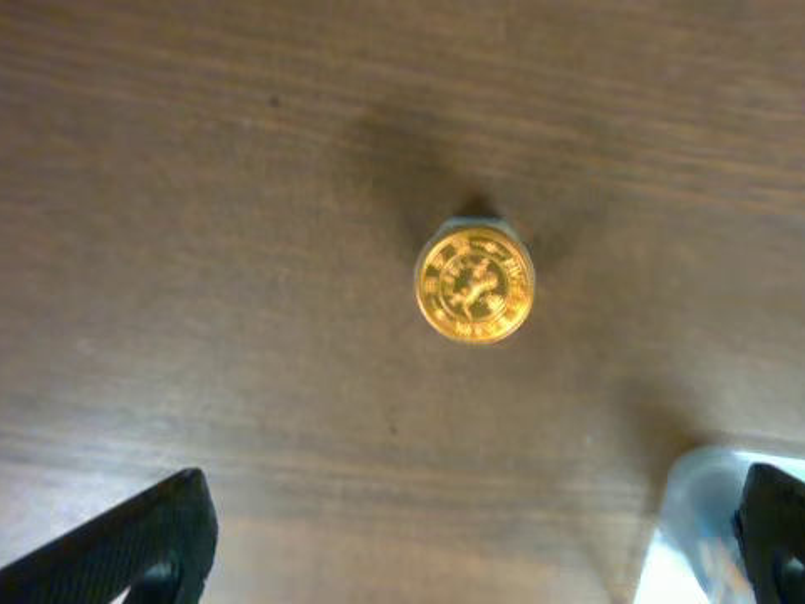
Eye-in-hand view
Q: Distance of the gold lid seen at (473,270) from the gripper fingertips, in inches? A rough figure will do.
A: Approximately 4 in.
